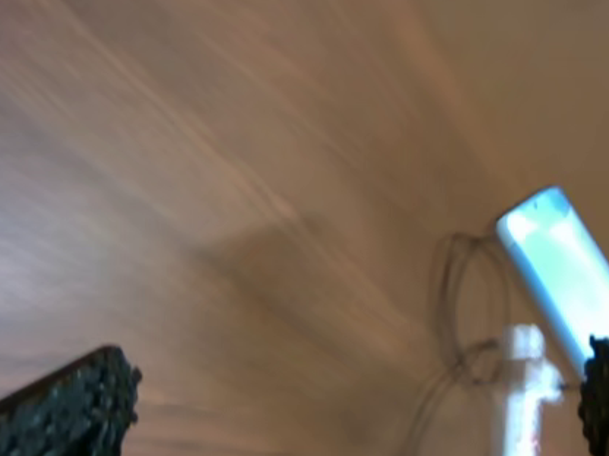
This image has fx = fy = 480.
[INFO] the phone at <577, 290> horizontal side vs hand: right
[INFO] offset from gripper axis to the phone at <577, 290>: right: 12.3 cm and down: 9.2 cm
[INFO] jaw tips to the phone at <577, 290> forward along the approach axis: 14.9 cm
